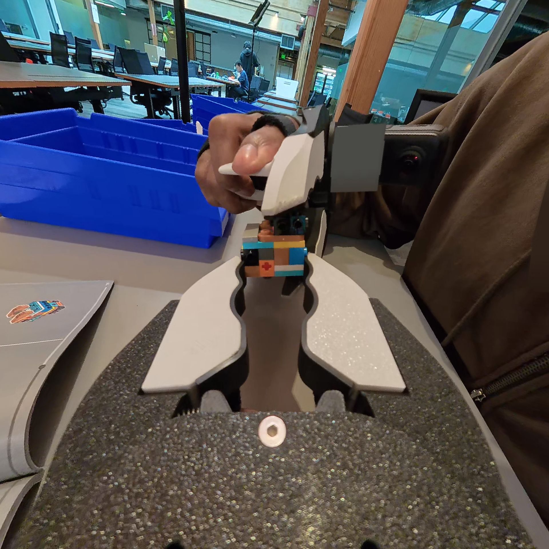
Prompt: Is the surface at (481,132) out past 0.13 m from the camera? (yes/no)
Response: yes

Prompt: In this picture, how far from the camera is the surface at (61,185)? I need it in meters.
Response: 0.266 m

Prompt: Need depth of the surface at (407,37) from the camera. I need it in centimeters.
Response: 377.7 cm

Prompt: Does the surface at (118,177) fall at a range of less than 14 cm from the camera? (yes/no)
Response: no

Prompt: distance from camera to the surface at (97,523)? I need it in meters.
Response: 0.038 m

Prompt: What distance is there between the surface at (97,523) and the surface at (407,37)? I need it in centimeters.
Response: 585.2 cm

